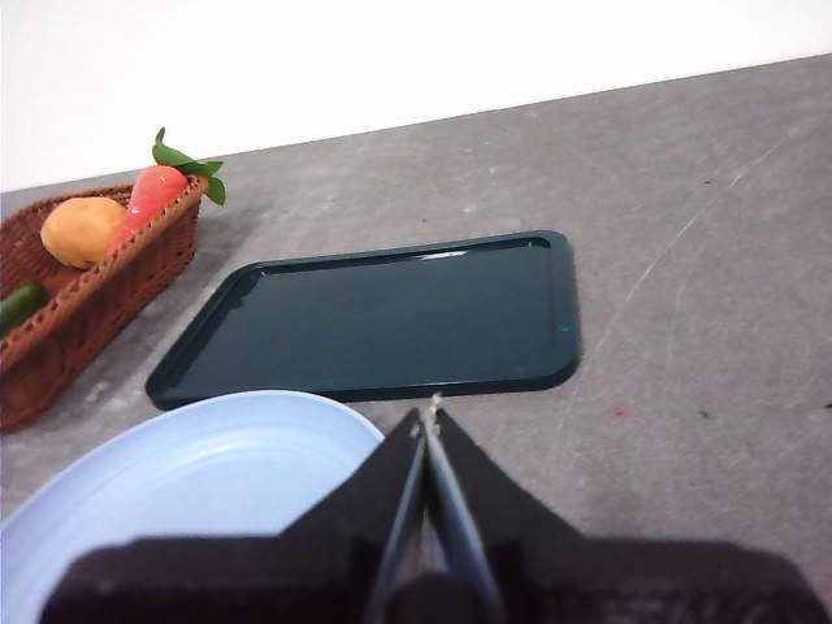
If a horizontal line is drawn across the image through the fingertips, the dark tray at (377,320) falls above it.
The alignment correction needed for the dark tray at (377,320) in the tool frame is 0.03m to the left and 0.07m down.
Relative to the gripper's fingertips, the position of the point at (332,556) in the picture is lower.
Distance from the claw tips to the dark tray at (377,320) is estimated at 0.26m.
